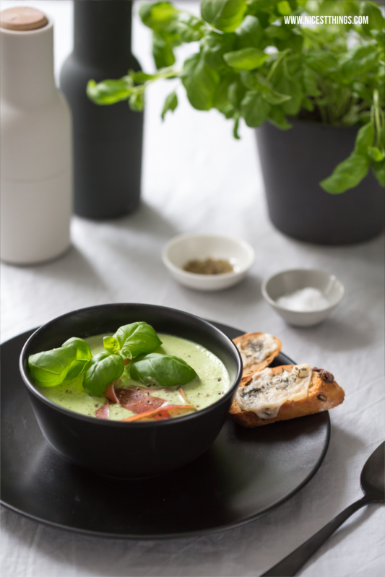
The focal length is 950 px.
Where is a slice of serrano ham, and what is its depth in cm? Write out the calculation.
Position in the image: (162, 413)
Opposite edges: (122, 420), (194, 407)
Apparent size = sqrt((194 - 122)^2 + (420 - 407)^2) = 73 px
Real size ≈ 4.5 cm
Distance from the camera = focal length * real size / apparent size = 950 * 4.5 / 73 = 58.6 cm
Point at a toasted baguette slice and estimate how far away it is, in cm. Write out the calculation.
Position in the image: (296, 408)
Opposite edges: (232, 418), (341, 388)
Apparent size = sqrt((341 - 232)^2 + (418 - 388)^2) = 113 px
Real size ≈ 7.5 cm
Distance from the camera = focal length * real size / apparent size = 950 * 7.5 / 113 = 63.1 cm
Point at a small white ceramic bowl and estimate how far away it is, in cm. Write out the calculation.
Position in the image: (206, 250)
Opposite edges: (162, 257), (253, 261)
Apparent size = sqrt((253 - 162)^2 + (261 - 257)^2) = 91 px
Real size ≈ 8.6 cm
Distance from the camera = focal length * real size / apparent size = 950 * 8.6 / 91 = 89.8 cm
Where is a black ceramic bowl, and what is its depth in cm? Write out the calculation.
Position in the image: (131, 436)
Opposite edges: (29, 395), (230, 399)
Apparent size = sqrt((230 - 29)^2 + (399 - 395)^2) = 201 px
Real size ≈ 12.2 cm
Distance from the camera = focal length * real size / apparent size = 950 * 12.2 / 201 = 57.7 cm
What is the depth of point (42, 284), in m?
0.839
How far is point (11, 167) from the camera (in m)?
0.800
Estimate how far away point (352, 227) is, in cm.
90.3
